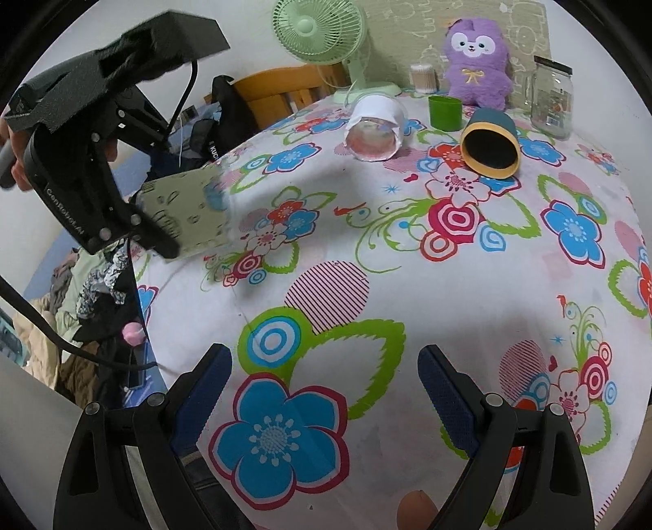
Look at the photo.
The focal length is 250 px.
Q: Estimate, in the real 3D scene, the distance from the flowered tablecloth seen at (407,285) to the point at (406,472). Tell me briefly.
A: Looks like 11.6 centimetres.
Q: Please estimate how far the point at (305,305) lies from the point at (230,447). Answer in a sentence.
A: It's about 11.0 centimetres.
Q: camera to the flowered tablecloth seen at (407,285) distance pls
Tell me briefly.
A: Estimated at 16.1 centimetres.
